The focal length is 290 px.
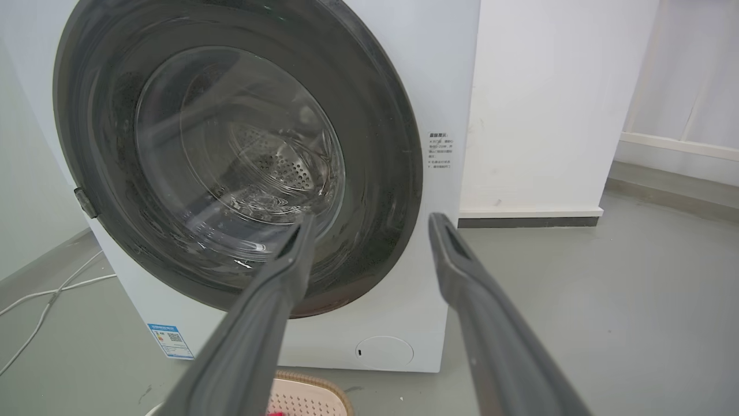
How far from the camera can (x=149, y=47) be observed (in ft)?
1.06

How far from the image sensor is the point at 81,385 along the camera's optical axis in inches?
24.09

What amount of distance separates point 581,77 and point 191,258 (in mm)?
1044

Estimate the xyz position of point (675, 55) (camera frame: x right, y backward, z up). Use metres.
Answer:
(1.145, -0.986, 0.554)

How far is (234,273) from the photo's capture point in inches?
18.25

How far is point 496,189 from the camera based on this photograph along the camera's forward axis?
0.98m

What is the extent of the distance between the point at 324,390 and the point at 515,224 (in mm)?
863

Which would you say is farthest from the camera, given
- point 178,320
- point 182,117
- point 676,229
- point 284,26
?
point 676,229

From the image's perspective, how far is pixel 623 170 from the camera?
4.074ft

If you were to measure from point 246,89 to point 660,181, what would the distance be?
5.154 ft

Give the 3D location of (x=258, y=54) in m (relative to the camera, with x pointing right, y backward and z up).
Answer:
(-0.119, -0.313, 0.167)

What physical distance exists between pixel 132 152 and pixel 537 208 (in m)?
1.10

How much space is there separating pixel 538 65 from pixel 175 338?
3.707 feet

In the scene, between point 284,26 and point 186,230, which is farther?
point 186,230

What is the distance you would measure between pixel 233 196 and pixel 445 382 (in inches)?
21.25

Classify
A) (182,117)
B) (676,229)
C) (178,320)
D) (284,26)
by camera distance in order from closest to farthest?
1. (284,26)
2. (182,117)
3. (178,320)
4. (676,229)

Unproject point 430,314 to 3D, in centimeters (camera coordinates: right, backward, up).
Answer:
(10.9, -48.9, -18.7)

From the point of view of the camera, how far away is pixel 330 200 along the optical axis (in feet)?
1.38

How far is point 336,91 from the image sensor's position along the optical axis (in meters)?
0.31

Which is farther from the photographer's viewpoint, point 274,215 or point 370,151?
point 274,215

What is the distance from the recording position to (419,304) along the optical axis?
1.579ft

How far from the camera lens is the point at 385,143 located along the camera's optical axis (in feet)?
1.05
